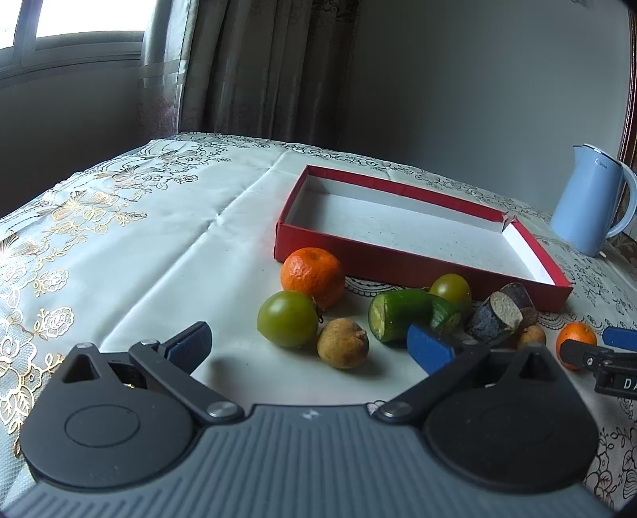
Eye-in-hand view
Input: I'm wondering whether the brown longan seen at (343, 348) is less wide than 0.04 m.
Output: Yes.
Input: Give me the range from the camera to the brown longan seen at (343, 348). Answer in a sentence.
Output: The distance from the camera to the brown longan seen at (343, 348) comes out to 0.149 m.
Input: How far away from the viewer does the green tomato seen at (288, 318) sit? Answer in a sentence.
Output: The distance from the camera to the green tomato seen at (288, 318) is 0.157 m.
